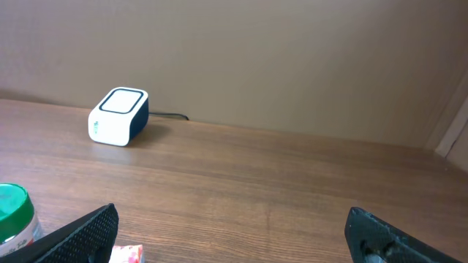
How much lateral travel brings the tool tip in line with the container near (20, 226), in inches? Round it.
Left: 8 inches
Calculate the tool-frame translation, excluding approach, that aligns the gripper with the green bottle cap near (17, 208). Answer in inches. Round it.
Left: 8 inches and down: 3 inches
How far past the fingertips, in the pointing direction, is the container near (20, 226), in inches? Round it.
3 inches
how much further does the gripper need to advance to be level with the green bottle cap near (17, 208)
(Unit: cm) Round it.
9 centimeters
